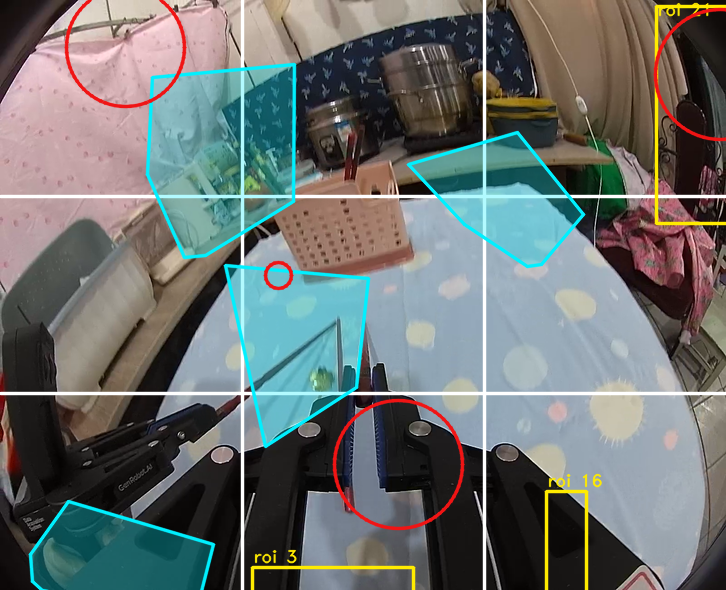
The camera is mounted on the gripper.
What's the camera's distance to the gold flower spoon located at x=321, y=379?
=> 297 mm
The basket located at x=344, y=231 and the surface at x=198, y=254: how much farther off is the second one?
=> 312 mm
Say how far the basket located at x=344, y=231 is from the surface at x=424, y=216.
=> 200 mm
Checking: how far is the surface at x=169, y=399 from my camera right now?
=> 358 mm
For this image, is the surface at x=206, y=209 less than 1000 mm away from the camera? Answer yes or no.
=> Yes
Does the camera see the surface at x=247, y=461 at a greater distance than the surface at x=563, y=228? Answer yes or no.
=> No
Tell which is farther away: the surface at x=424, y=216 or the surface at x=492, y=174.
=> The surface at x=492, y=174
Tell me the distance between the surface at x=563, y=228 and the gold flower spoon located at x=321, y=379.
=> 435 mm
